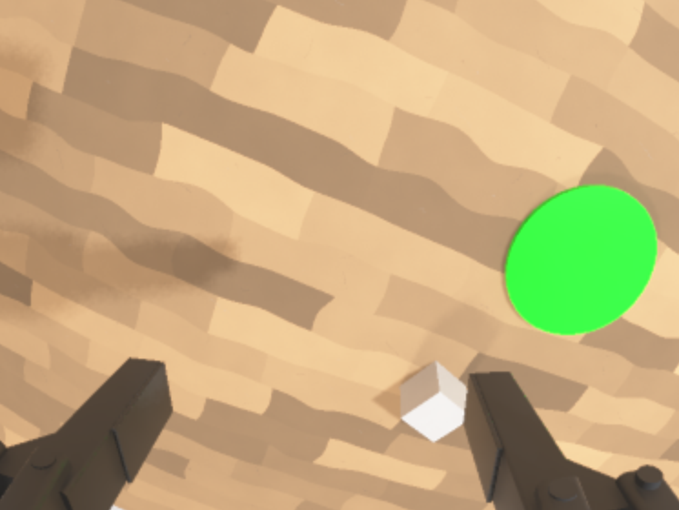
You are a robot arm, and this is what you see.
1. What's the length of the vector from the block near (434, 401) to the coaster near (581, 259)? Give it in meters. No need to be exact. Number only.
0.11
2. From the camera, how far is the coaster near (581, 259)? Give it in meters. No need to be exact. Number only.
0.24
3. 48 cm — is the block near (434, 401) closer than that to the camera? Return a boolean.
true
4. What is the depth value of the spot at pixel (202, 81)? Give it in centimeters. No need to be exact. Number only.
22
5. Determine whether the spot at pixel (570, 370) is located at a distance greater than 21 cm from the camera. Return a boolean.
true
